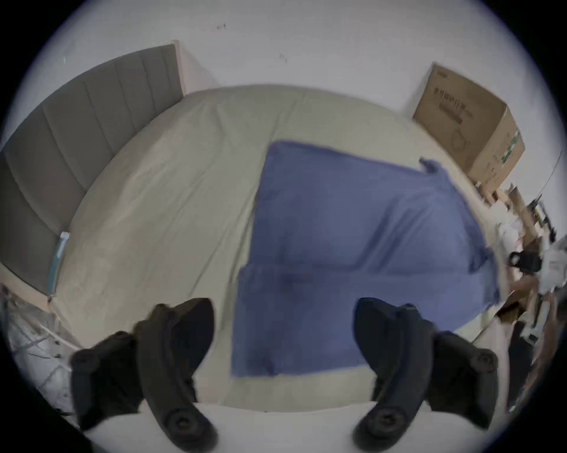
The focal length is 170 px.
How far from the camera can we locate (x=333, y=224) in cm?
22.7

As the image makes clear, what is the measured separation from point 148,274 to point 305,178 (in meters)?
0.288

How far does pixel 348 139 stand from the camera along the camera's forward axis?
1.270 feet

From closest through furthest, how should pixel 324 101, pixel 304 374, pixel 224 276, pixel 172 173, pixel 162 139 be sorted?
pixel 304 374 < pixel 224 276 < pixel 172 173 < pixel 162 139 < pixel 324 101

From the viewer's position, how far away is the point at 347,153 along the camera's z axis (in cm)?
34.3

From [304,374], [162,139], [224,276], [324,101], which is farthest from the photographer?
[324,101]

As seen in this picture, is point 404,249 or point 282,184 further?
point 282,184

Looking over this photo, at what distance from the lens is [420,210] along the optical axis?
0.271 metres

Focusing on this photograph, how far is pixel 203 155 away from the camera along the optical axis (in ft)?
1.035

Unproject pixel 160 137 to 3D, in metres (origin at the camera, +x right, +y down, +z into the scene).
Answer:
(-0.378, -0.274, 0.375)

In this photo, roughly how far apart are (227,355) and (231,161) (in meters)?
0.320

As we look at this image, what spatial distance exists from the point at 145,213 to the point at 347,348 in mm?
361

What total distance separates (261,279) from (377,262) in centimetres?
14.6

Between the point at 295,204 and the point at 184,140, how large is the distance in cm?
35.9

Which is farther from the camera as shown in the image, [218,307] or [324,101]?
[324,101]

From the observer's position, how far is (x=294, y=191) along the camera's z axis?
26.1 centimetres

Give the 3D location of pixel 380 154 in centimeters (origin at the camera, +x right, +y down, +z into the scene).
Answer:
(25.5, -19.3, 36.9)

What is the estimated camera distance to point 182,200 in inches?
9.87

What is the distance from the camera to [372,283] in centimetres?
17.6

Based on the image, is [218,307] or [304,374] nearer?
[304,374]

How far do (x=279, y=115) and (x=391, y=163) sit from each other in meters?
0.352

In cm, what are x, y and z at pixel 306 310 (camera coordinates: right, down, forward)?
(2.4, 8.7, 16.1)

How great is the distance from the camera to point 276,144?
33.9 centimetres
